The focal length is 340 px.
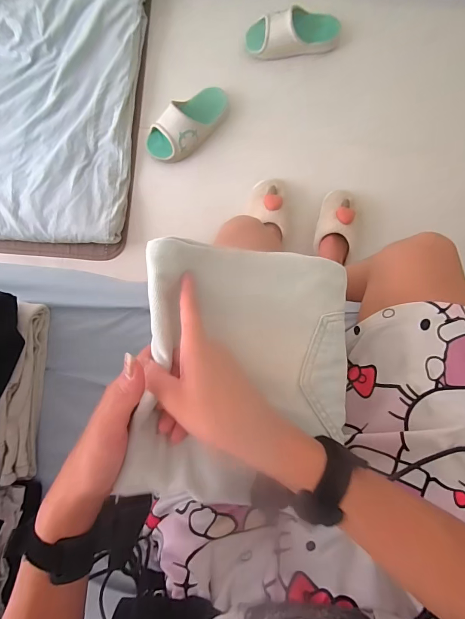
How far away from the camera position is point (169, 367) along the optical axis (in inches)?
12.02

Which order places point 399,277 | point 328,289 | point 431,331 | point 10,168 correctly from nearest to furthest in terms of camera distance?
point 328,289, point 431,331, point 399,277, point 10,168

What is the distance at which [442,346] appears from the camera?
0.394 m

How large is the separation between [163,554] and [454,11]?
1625 millimetres

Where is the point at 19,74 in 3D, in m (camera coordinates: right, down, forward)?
(-0.633, -0.700, 1.009)

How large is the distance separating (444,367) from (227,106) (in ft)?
3.112

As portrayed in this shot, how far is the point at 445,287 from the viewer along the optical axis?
0.428 meters

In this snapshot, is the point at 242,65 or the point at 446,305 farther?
the point at 242,65

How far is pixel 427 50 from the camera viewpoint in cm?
117.7

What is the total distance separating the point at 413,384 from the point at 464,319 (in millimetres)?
105

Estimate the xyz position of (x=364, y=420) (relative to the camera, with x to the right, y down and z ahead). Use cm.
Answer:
(15.8, 13.3, 40.8)

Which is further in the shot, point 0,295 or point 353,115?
point 353,115

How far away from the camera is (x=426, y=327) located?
0.402 m

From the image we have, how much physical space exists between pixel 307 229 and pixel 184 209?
14.86 inches

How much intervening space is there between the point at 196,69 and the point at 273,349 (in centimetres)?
105.1

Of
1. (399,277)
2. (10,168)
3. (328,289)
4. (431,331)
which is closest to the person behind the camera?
(328,289)

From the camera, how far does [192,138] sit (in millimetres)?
969

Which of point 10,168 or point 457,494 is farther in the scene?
point 10,168

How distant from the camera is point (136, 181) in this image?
39.83 inches

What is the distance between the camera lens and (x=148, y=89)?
1.033m

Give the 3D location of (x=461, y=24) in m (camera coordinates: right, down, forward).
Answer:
(0.747, -0.931, 1.108)

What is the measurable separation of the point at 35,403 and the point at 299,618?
16.22 inches

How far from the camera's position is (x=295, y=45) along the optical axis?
3.200 ft
